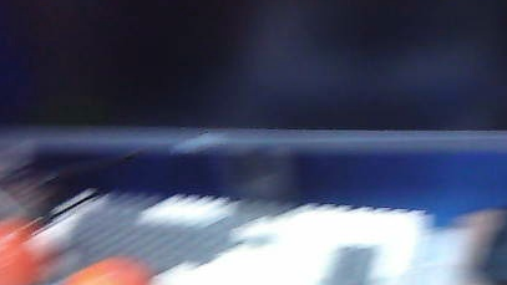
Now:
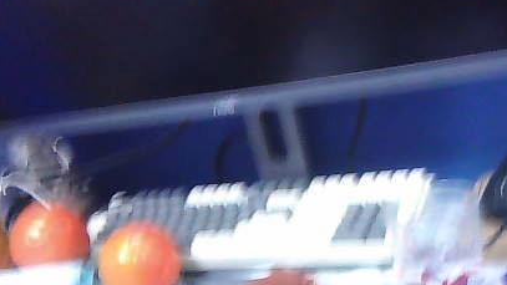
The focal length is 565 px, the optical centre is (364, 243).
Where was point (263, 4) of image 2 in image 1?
[263, 49]
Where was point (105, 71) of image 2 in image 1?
[77, 91]
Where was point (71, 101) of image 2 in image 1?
[37, 116]
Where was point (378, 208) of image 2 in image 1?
[368, 255]
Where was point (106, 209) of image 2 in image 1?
[72, 211]
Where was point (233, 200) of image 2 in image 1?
[213, 222]
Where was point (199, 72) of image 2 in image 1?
[186, 107]
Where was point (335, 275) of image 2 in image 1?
out of view
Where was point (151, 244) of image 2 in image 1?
out of view
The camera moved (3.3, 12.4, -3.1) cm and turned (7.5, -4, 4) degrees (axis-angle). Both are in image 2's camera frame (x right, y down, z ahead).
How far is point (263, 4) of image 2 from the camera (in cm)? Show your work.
In image 1: (263, 49)
Lens distortion: small
With the camera's turn undone = (263, 49) rotated by (-7.5, 4, -4) degrees = (296, 136)
Parallax in y = 136 − 4 = 132 px
Pixels from centre = 136 − 243 = -107 px
Depth = (focal length × move down − pixels from centre × move ahead) ÷ parallax = (565 × 12.4 − (-107) × (-3.1)) ÷ 132 = (7006 − 331.7) ÷ 132 = 6674.3 ÷ 132 = 50.6 cm
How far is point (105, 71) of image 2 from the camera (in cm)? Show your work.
In image 1: (77, 91)
Lens distortion: small
With the camera's turn undone = (77, 91) rotated by (-7.5, 4, -4) degrees = (124, 189)
Parallax in y = 189 − 71 = 118 px
Pixels from centre = 189 − 243 = -54 px
Depth = (focal length × move down − pixels from centre × move ahead) ÷ parallax = (565 × 12.4 − (-54) × (-3.1)) ÷ 118 = (7006 − 167.4) ÷ 118 = 6838.6 ÷ 118 = 58.0 cm
